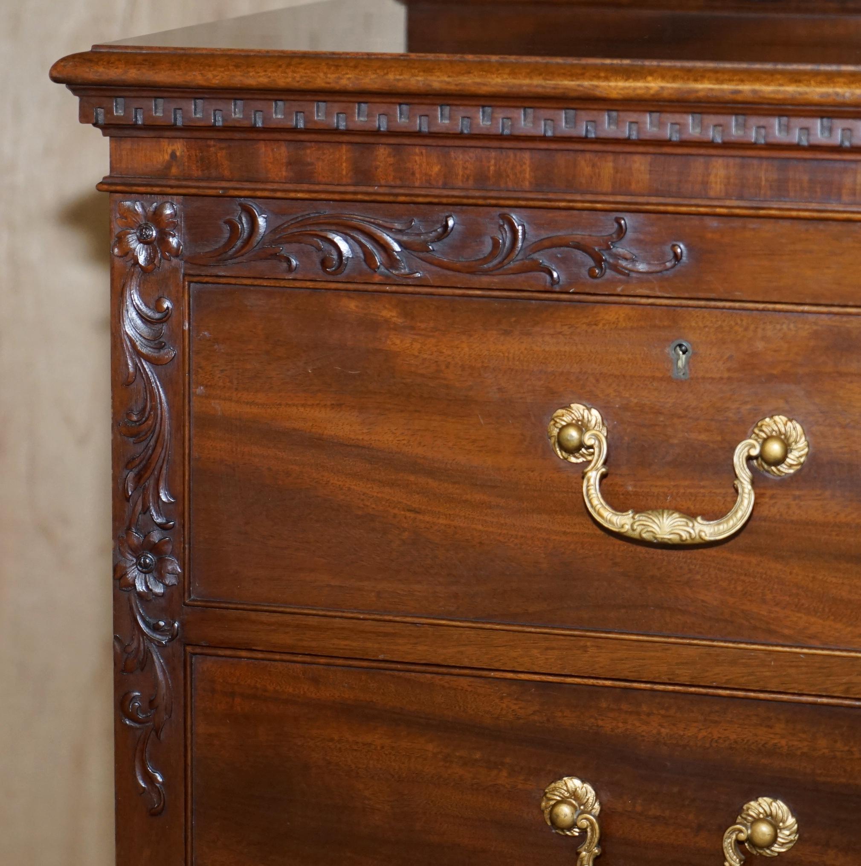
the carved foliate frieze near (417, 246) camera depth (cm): 88.3
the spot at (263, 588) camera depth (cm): 92.7
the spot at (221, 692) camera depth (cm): 94.6
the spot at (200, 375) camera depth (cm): 91.2
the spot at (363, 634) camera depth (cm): 92.5
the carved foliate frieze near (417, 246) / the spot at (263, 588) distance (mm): 201
